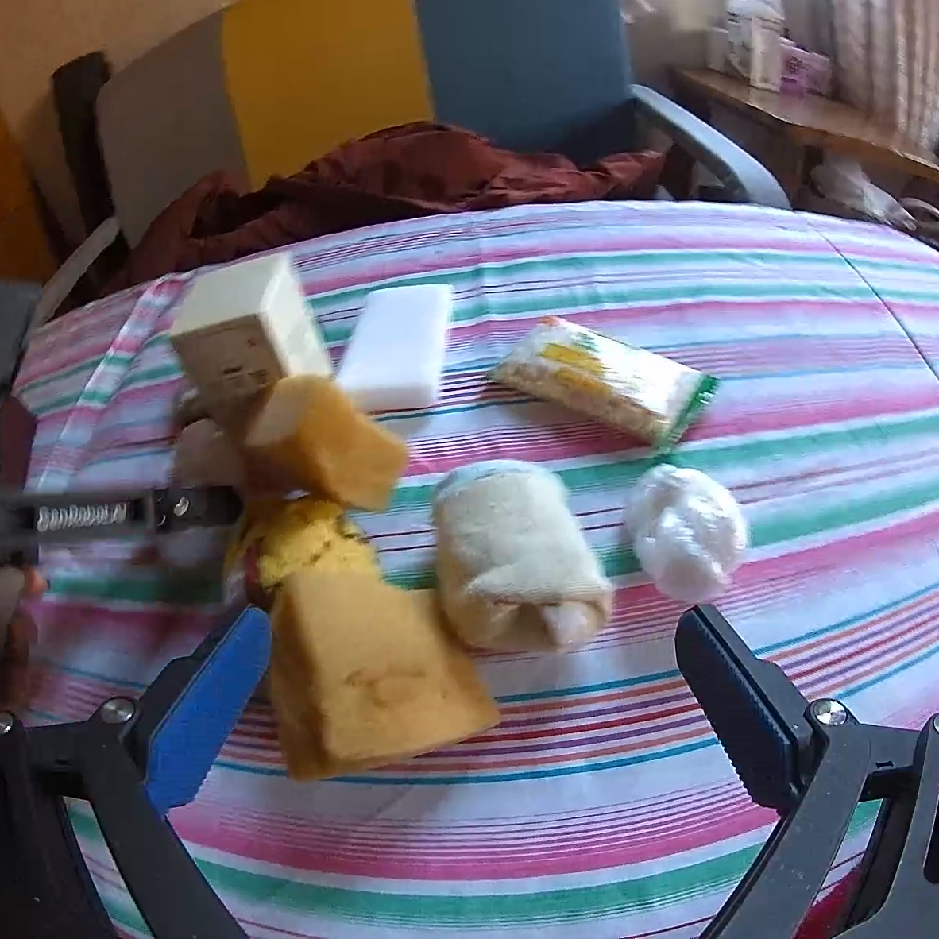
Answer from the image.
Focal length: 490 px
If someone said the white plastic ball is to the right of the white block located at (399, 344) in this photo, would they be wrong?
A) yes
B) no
B)
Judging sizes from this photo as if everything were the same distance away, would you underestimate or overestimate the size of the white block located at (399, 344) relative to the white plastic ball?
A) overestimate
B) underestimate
B)
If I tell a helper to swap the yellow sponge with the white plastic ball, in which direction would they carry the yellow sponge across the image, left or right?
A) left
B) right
B)
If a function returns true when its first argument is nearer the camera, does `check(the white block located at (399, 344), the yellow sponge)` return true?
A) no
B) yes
A)
